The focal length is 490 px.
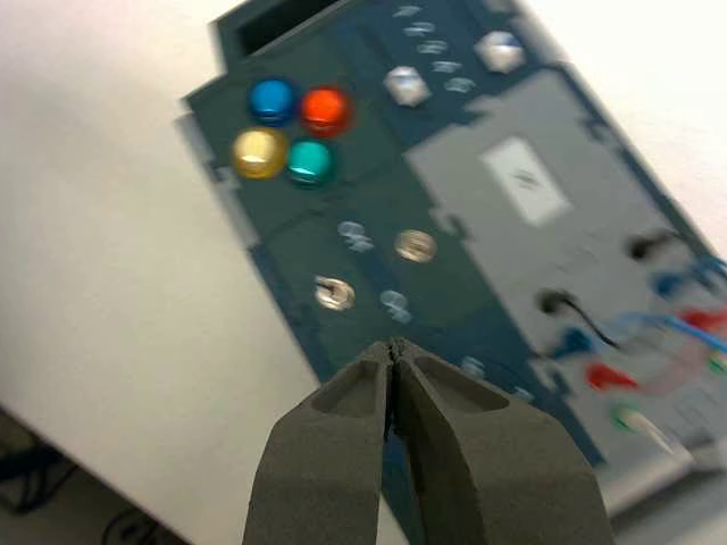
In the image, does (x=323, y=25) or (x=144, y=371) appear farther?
(x=144, y=371)

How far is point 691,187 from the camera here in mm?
348

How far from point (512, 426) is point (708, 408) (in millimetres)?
231

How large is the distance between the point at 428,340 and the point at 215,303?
186mm

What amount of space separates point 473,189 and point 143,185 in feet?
0.897

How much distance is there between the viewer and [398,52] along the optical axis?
0.295 meters

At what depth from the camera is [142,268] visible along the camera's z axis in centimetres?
38.7

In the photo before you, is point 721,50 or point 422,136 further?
point 721,50

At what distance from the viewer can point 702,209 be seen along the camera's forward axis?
345 mm

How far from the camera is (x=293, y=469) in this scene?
7.2 cm

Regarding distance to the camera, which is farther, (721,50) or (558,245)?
(721,50)

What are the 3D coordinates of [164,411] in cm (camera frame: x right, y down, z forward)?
(-15.2, 10.6, 36.8)

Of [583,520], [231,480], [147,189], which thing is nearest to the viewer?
[583,520]

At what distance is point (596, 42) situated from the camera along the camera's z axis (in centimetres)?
37.2

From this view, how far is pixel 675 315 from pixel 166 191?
0.367 meters

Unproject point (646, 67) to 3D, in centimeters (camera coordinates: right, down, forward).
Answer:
(21.6, -15.7, 36.5)

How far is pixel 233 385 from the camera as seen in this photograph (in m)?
0.365

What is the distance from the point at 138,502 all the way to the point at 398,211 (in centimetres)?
29.3

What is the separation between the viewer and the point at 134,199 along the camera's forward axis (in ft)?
1.302

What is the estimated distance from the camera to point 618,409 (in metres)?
0.252

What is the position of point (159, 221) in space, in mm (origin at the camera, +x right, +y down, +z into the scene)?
(-166, -41, 391)

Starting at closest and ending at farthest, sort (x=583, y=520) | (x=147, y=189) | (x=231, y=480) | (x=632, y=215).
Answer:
(x=583, y=520)
(x=632, y=215)
(x=231, y=480)
(x=147, y=189)

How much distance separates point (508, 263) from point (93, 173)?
1.135ft
